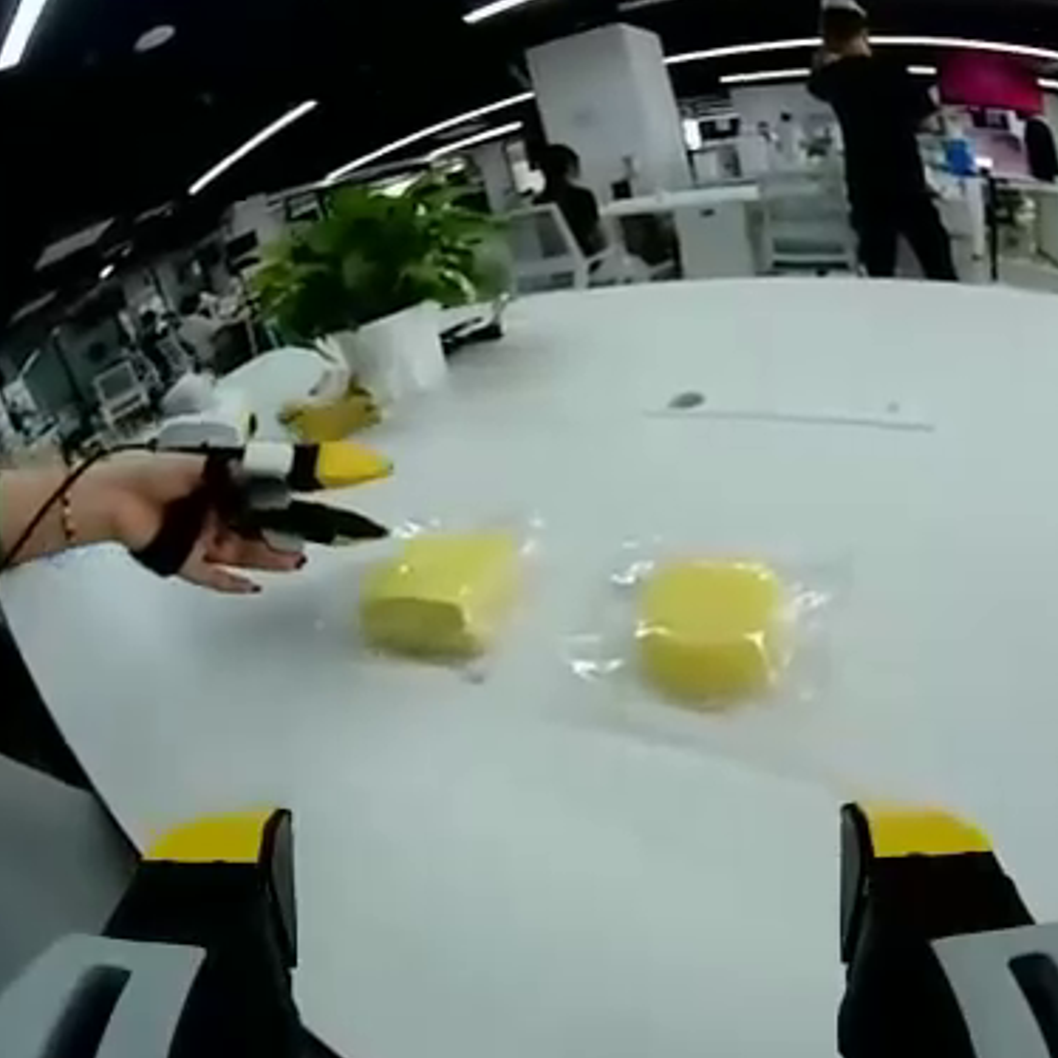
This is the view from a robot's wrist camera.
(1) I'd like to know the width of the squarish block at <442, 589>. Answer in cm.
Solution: It's about 10.1 cm across.
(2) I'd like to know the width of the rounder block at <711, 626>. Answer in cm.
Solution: It's about 7.4 cm across.
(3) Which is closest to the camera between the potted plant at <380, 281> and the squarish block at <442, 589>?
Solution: The squarish block sits closer.
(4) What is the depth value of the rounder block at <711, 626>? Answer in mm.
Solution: It's about 290 mm away.
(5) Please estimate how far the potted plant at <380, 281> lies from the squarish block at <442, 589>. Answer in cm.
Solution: Close to 54.7 cm.
